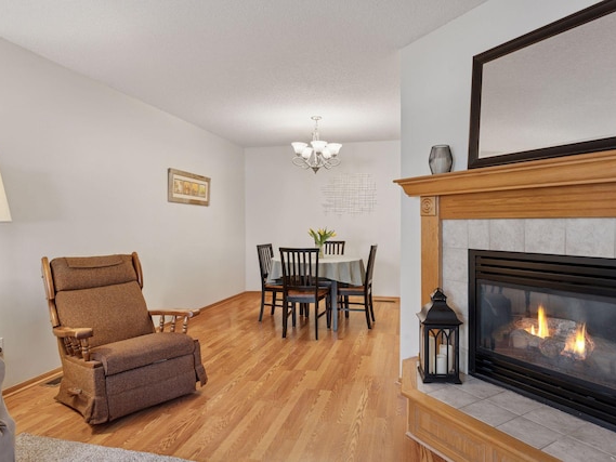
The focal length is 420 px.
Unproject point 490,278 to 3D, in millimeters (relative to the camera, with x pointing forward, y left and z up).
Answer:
(2301, -1016, -264)

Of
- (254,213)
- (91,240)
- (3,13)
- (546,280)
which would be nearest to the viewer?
(546,280)

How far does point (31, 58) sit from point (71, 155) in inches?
29.3

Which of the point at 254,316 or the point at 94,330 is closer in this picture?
the point at 94,330

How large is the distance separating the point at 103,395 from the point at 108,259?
1.07 m

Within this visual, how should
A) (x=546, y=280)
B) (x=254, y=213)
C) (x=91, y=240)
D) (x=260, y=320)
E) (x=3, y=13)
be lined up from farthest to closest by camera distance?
(x=254, y=213) → (x=260, y=320) → (x=91, y=240) → (x=3, y=13) → (x=546, y=280)

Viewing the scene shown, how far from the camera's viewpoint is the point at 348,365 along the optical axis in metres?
3.42

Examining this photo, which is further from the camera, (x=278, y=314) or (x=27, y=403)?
(x=278, y=314)

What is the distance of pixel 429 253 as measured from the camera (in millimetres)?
2603

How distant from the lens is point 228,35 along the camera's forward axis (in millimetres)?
2790

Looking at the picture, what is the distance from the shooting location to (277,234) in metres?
6.80

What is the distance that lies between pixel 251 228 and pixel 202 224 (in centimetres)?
139

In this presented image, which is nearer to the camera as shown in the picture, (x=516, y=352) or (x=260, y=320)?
(x=516, y=352)

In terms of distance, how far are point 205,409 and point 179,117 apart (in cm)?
354

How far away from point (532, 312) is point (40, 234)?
337 cm

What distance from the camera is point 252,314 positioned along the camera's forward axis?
538cm

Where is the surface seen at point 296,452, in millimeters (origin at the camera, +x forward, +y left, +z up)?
(2109, 60, -1119)

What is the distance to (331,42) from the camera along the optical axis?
290 centimetres

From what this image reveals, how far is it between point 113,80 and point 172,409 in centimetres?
282

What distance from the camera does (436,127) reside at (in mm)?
2658

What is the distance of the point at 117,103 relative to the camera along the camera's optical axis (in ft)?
13.2

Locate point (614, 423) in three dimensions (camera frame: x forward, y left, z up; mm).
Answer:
(1745, -1298, -816)

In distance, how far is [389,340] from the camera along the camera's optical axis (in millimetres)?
4130
